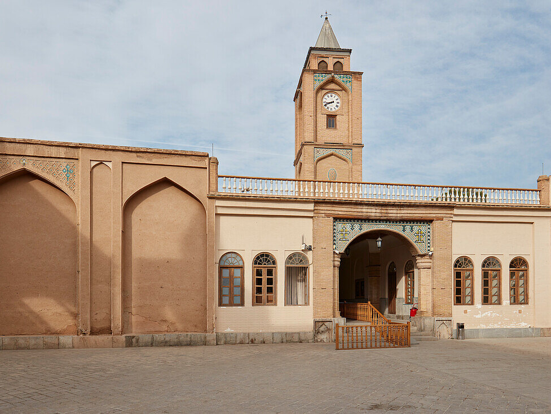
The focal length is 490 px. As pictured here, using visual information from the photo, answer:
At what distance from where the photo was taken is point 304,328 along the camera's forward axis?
16.0 meters

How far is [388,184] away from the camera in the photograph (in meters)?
17.3

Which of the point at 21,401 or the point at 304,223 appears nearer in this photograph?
the point at 21,401

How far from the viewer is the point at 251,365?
11343mm

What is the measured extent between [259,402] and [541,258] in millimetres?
14156

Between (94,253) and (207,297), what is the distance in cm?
368

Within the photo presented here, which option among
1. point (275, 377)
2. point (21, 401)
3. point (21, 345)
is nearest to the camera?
point (21, 401)

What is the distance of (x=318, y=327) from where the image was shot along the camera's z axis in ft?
52.4

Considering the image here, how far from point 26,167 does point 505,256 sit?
1628cm

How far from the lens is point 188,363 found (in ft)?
38.1

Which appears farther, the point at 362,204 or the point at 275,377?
the point at 362,204

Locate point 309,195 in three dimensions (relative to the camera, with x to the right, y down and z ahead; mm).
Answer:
(1151, -404, 16808)

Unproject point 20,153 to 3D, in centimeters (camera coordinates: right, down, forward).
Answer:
(-756, -157, 1442)

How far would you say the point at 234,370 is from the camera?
35.1 ft

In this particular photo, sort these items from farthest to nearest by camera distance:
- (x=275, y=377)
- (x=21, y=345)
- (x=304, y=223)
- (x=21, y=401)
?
1. (x=304, y=223)
2. (x=21, y=345)
3. (x=275, y=377)
4. (x=21, y=401)

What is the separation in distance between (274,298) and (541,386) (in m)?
8.42

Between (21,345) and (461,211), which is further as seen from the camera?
(461,211)

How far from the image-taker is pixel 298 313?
1605 centimetres

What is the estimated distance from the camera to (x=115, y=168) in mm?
15091

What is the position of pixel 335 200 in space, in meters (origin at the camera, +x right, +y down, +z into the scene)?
(2.03, -0.23, 16.64)

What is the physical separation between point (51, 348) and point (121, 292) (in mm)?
2469

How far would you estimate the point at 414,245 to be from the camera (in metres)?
17.3

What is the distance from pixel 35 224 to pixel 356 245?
14641 mm
